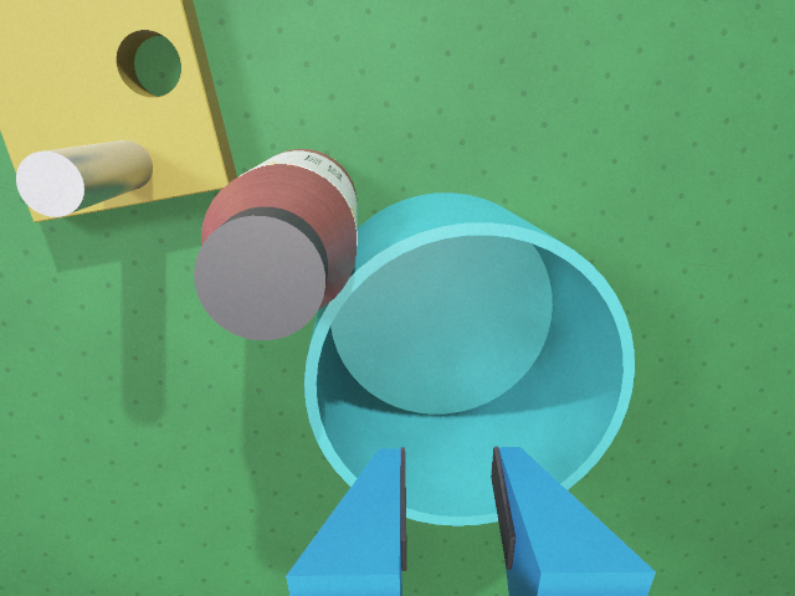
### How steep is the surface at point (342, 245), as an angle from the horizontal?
approx. 69 deg

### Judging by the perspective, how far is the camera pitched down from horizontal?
approx. 72 deg

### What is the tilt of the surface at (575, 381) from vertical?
approx. 1 deg

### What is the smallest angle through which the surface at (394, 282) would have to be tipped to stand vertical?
approx. 90 deg

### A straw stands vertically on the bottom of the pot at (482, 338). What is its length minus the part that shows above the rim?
approx. 2.9 inches

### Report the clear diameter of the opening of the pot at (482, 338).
approx. 4.0 inches

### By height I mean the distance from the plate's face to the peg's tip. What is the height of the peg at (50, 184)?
approx. 2.3 inches

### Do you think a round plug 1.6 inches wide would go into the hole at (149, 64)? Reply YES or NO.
NO

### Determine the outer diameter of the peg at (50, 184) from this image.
approx. 0.7 inches

